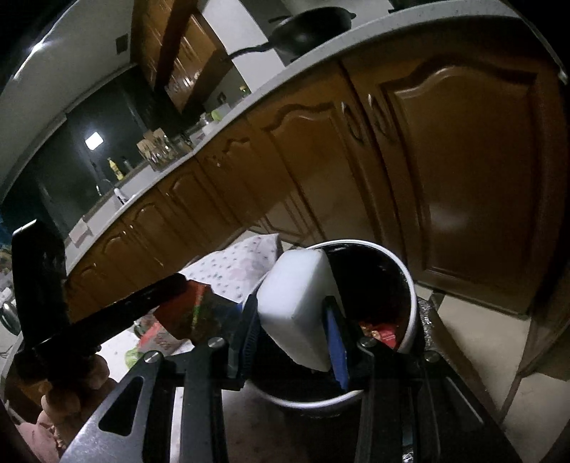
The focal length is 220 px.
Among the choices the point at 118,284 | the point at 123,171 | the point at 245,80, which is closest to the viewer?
the point at 245,80

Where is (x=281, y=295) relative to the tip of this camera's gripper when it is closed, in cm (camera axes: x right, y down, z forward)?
(-0.5, -1.2, -2.6)

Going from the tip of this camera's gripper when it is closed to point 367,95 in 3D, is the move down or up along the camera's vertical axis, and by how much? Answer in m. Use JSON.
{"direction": "up", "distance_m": 0.349}

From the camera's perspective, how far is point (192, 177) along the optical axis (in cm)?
145.4

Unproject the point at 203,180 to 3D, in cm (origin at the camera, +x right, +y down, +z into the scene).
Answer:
(-64.9, -48.3, 150.5)

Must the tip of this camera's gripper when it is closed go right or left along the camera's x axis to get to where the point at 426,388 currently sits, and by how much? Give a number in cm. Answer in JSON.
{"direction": "right", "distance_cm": 4.5}

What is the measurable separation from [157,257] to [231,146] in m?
1.01

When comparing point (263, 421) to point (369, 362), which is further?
point (263, 421)

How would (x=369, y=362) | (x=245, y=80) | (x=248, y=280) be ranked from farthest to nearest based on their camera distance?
(x=245, y=80) → (x=248, y=280) → (x=369, y=362)

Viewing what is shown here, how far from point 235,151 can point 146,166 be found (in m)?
1.27

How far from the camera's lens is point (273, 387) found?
0.605ft

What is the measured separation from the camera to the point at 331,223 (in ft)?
2.74

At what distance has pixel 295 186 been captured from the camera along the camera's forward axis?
2.696 ft

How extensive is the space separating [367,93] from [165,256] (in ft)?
5.22

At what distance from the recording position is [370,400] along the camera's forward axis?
4.8cm

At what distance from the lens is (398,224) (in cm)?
57.1

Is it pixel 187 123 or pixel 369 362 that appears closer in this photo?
pixel 369 362

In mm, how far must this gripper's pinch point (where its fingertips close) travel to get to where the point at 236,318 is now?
44

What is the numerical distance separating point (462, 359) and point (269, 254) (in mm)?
482

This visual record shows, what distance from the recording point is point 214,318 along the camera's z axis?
0.17 m

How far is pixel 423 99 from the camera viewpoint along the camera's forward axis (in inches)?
11.20

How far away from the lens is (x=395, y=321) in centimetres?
26.7

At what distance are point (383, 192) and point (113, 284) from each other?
5.798 ft

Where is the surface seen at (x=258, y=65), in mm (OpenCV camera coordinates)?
(-155, -887, 810)

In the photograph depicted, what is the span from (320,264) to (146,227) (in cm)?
160.4

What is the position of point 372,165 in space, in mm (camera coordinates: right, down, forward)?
(207, -199, 497)

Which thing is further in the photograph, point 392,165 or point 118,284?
point 118,284
